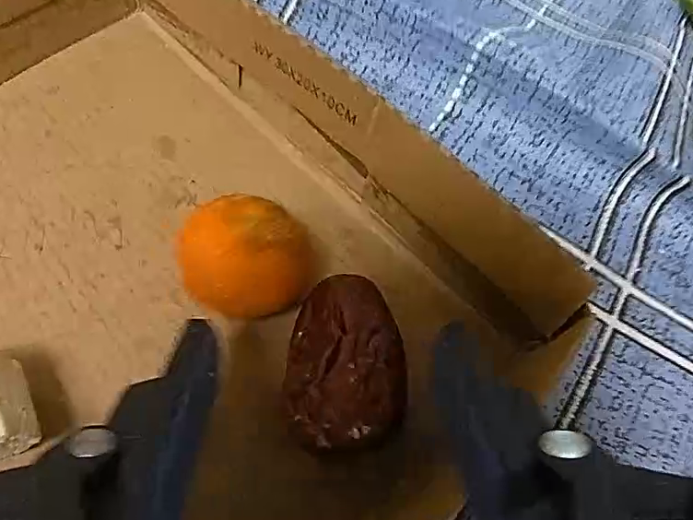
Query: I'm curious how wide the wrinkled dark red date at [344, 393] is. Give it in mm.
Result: 26
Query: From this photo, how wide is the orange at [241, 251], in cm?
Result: 3.3
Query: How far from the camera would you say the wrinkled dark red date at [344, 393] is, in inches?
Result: 4.4
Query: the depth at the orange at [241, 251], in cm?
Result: 13.1
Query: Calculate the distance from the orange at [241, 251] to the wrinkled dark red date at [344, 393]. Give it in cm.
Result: 4.1
